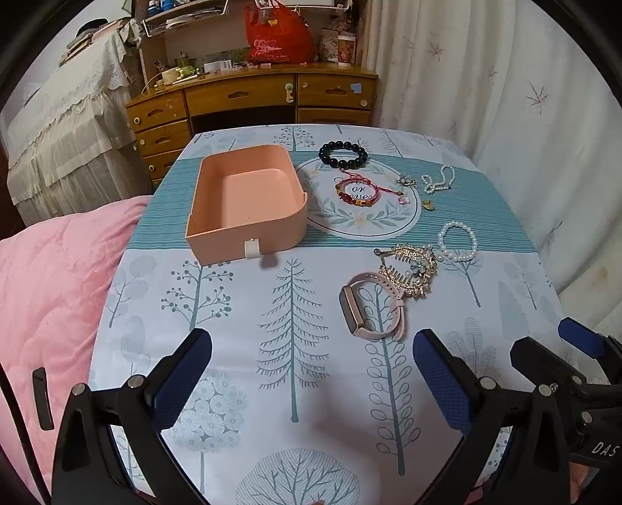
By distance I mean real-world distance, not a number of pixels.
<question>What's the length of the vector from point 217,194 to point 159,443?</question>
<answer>0.335 m</answer>
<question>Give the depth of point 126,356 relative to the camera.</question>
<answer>0.184 m</answer>
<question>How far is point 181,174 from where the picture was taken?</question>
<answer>0.367 m</answer>
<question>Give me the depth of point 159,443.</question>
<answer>0.040 m</answer>
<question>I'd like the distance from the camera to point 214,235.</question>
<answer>0.222 m</answer>
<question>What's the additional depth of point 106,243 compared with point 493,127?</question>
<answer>0.090 m</answer>
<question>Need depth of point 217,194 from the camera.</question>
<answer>0.324 m</answer>
